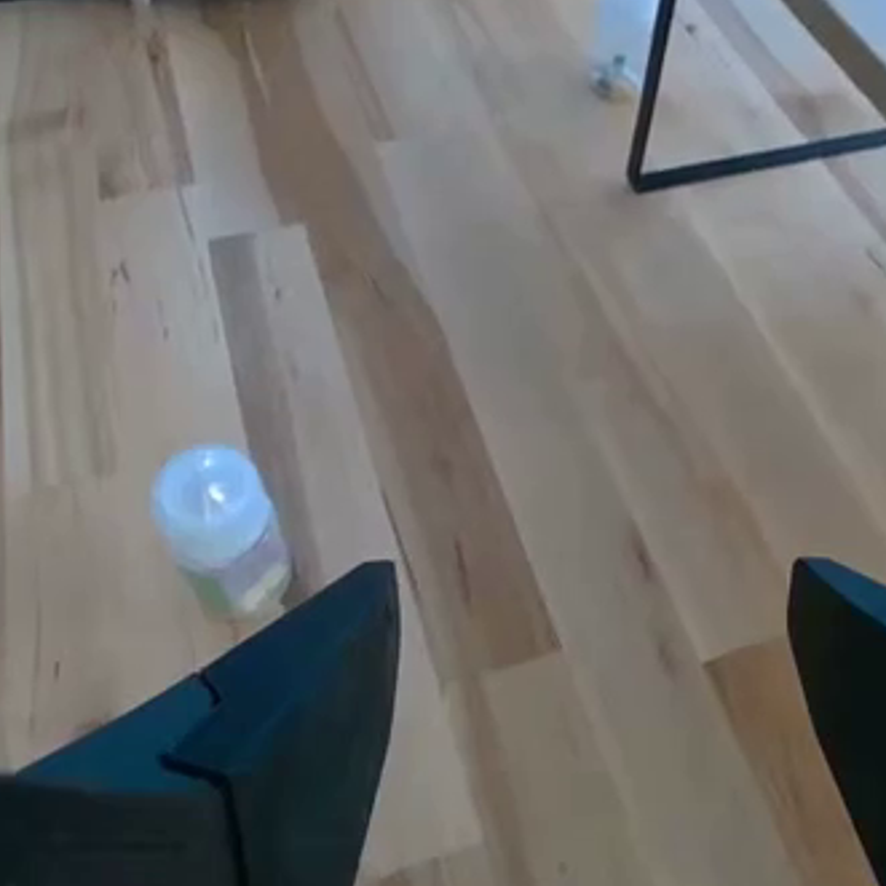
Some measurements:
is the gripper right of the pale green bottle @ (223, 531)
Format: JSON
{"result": true}
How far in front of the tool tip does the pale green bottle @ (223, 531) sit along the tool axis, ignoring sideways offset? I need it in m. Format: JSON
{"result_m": 0.133}
